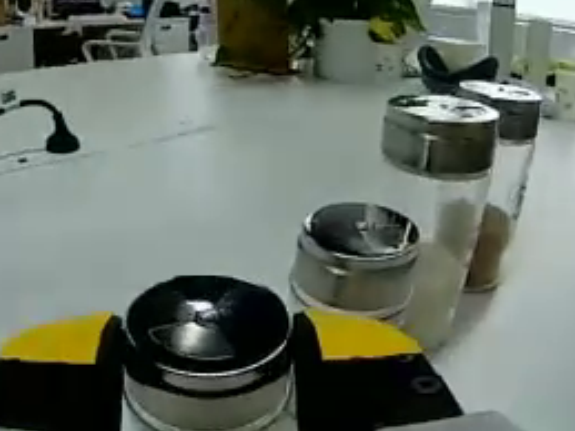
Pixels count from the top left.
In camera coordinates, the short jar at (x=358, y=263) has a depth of 15.1 cm.
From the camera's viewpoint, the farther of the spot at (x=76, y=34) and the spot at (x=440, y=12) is the spot at (x=76, y=34).
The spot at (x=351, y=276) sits 15.2 cm from the camera.
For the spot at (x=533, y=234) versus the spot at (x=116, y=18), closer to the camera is the spot at (x=533, y=234).
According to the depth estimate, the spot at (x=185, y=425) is 10.7 cm from the camera.
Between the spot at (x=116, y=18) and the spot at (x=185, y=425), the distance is 314.1 cm.
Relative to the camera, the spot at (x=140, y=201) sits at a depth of 36.9 cm.
